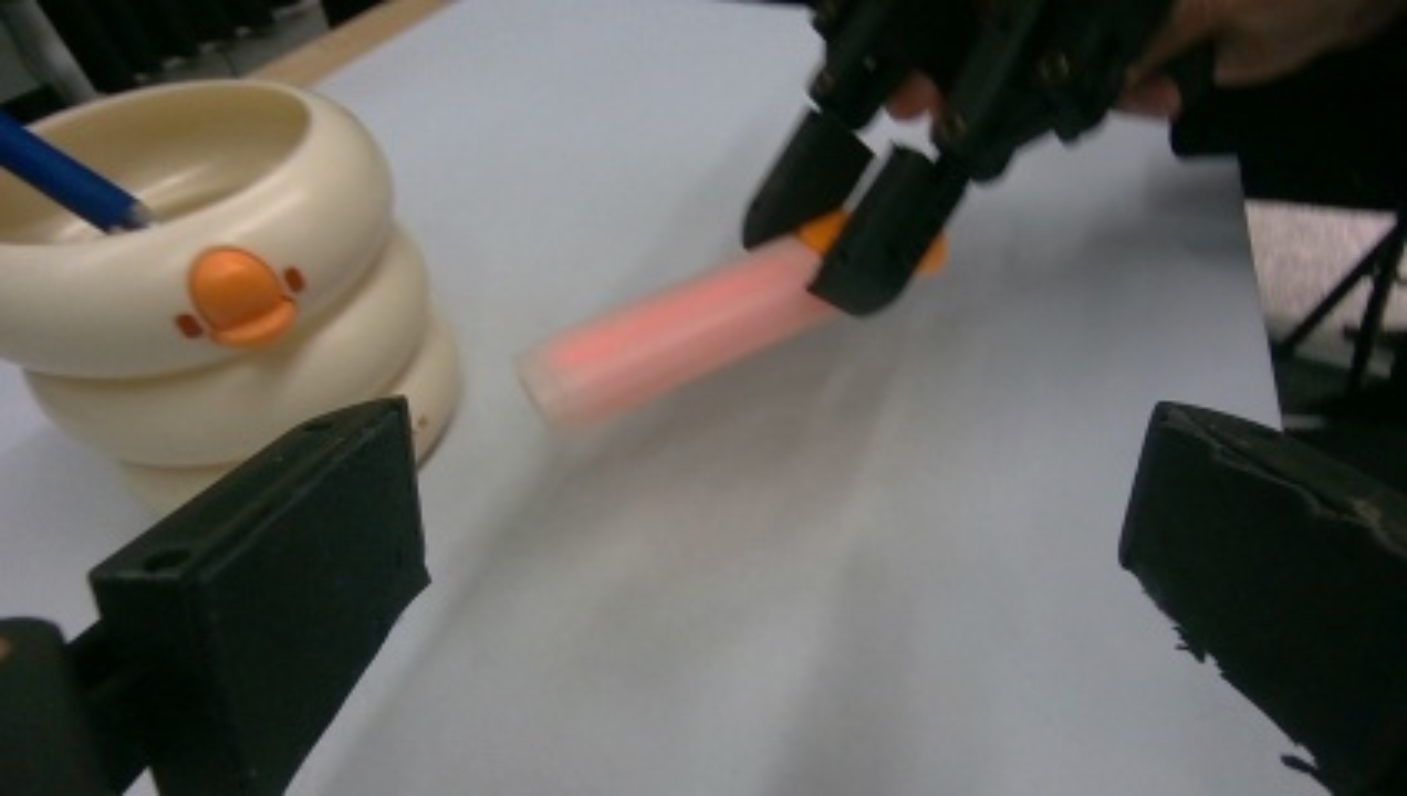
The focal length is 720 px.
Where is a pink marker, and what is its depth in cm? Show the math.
Location: (638, 353)
Edges: (677, 286), (714, 371)
Size in pixels = √((714 - 677)² + (371 - 286)²) = 93 px
Actual size ≈ 2.3 cm
Distance from the camera = focal length · actual size / size in pixels = 720 · 2.3 / 93 = 17.8 cm
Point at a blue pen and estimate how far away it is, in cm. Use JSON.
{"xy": [61, 177], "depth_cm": 17.5}
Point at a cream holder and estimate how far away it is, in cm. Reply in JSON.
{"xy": [197, 330], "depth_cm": 15.4}
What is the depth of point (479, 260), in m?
0.306
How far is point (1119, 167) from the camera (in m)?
0.339
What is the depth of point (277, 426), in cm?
18.1
